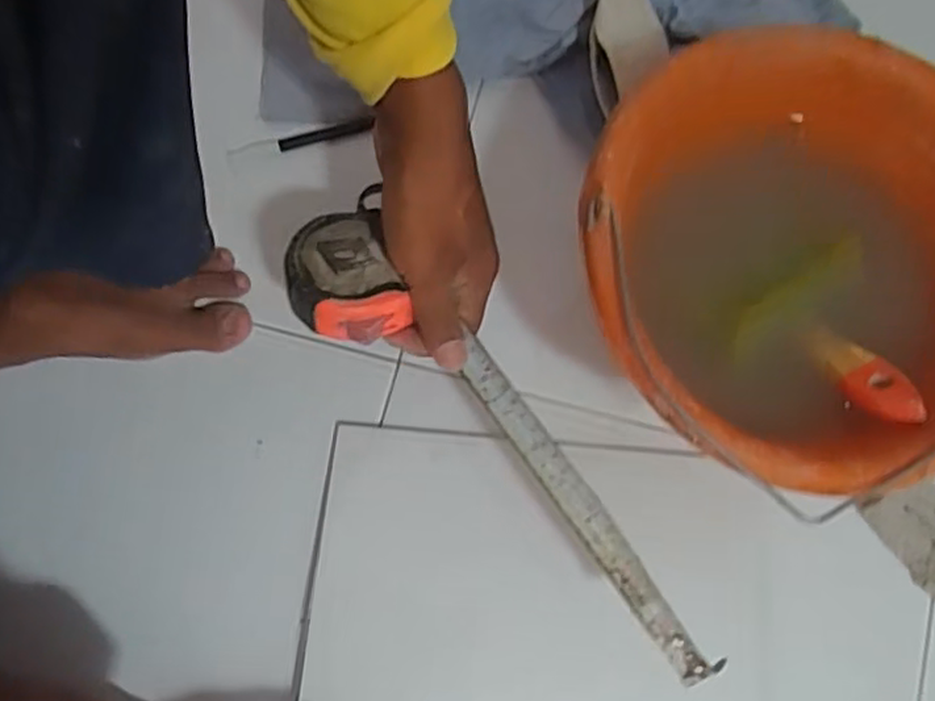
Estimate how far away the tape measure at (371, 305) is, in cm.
42.2
